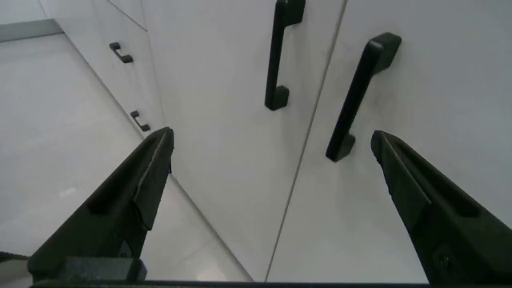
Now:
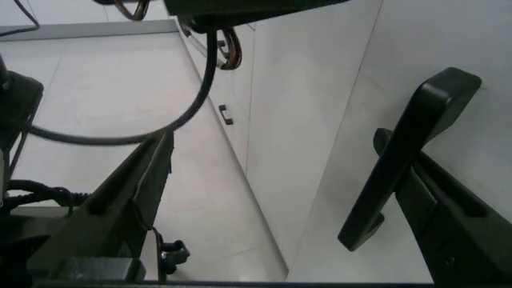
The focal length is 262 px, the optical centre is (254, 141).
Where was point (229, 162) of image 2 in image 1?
hidden
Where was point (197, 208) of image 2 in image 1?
hidden
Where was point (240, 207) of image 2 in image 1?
[179, 209]
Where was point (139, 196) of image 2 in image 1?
on the gripper
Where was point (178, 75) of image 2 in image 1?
[76, 85]
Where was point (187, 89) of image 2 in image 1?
[91, 97]
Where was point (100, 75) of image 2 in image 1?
out of view
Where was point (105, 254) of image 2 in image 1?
on the gripper
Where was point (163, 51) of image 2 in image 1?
[50, 59]
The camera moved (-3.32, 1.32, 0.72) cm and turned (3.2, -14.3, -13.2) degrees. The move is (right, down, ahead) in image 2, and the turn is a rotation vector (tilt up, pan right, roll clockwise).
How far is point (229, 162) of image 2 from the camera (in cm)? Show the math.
Match in image 1: hidden, so can't triangulate
Depth ≈ 101.5 cm
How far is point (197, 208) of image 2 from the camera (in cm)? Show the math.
Match in image 1: hidden, so can't triangulate
Depth ≈ 86.0 cm
